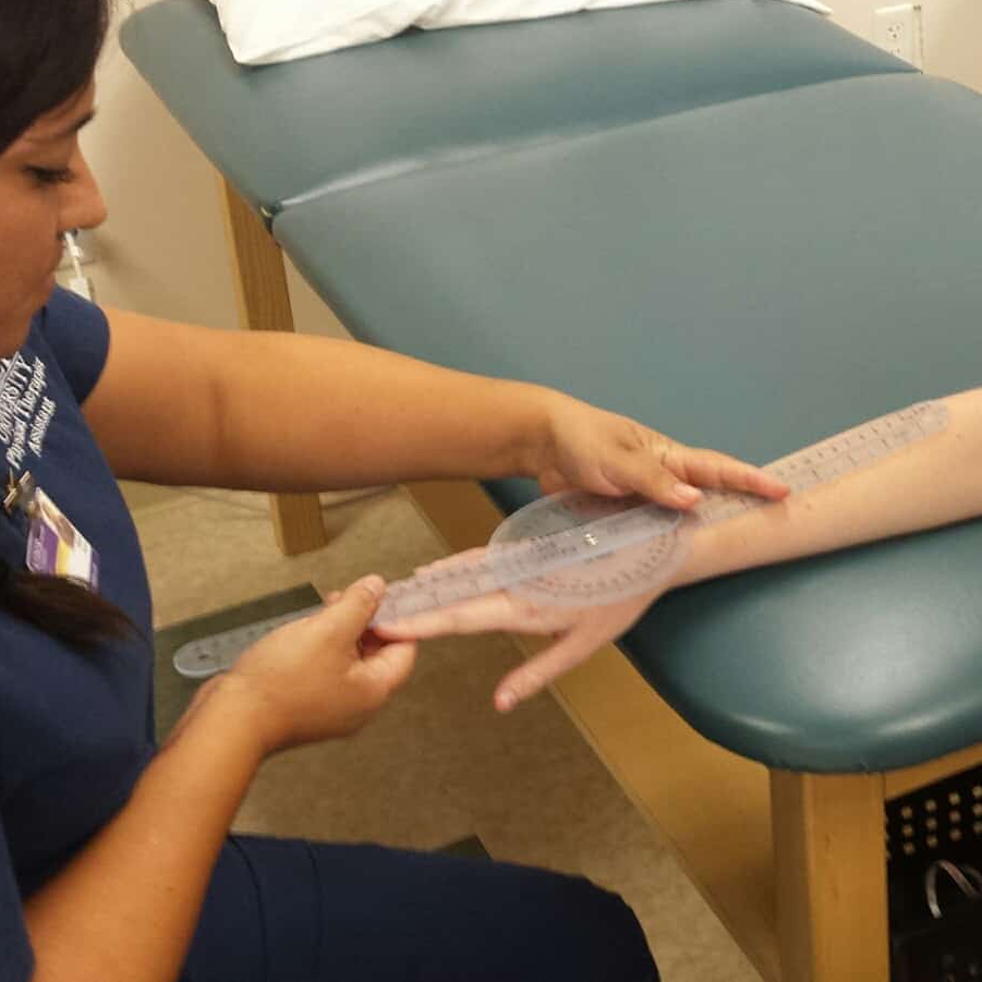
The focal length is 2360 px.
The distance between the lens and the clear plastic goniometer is 1.3 m.
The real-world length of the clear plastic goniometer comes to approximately 0.5 m.
